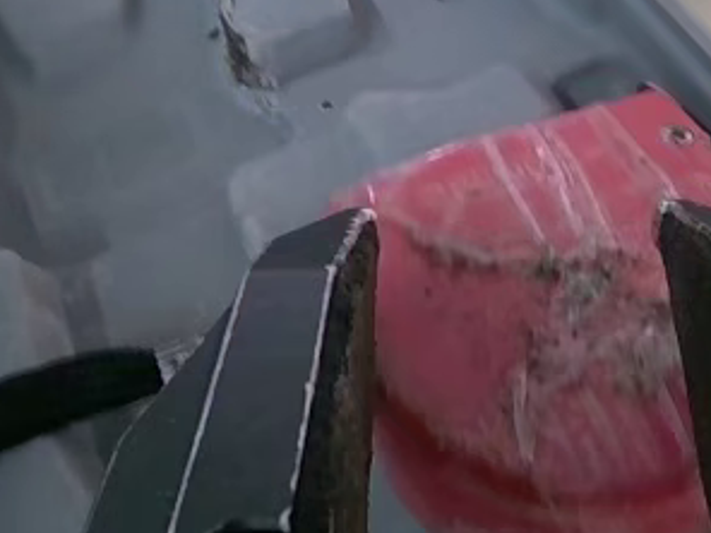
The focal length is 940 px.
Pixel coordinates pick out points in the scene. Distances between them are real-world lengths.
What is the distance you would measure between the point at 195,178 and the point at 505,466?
0.230ft

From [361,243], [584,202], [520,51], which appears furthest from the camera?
[520,51]

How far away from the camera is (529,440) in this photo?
0.100m

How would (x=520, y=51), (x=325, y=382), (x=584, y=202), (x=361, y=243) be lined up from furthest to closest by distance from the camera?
1. (x=520, y=51)
2. (x=584, y=202)
3. (x=361, y=243)
4. (x=325, y=382)

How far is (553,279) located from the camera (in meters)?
0.107

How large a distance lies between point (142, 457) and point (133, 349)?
0.228 feet

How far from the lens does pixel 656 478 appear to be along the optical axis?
97mm

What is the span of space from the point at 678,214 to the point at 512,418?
0.028m

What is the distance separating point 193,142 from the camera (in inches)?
5.88

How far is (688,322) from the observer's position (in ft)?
0.290

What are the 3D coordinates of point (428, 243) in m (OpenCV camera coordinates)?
(0.009, -0.003, 0.111)

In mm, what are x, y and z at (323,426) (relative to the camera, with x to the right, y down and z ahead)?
(-2, 11, 65)

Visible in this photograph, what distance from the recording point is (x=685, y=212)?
88 mm

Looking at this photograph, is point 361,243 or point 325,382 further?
point 361,243

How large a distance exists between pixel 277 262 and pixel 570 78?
80 millimetres

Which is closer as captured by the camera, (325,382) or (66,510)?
(325,382)

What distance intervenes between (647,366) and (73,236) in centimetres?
8.5

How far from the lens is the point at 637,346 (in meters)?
0.103

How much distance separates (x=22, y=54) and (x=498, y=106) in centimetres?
8.6

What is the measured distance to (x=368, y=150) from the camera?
0.443ft

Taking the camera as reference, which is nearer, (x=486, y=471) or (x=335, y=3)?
(x=486, y=471)

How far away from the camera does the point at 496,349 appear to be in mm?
104

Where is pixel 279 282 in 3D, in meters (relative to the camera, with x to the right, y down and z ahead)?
(-0.006, 0.001, 0.076)
